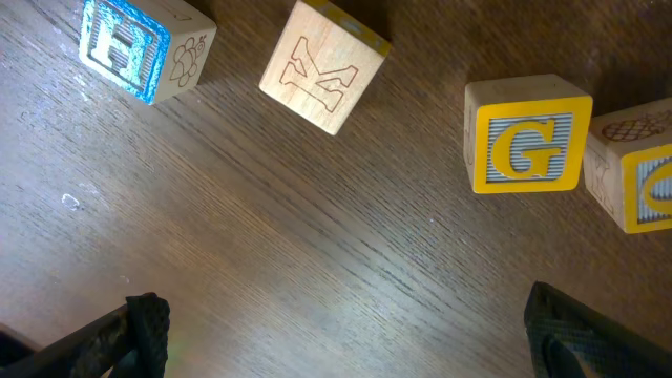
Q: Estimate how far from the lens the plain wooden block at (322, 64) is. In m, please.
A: 0.105 m
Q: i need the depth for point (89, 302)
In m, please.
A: 0.253 m
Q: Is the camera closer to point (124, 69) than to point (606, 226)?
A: Yes
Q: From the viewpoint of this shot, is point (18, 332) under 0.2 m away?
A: No
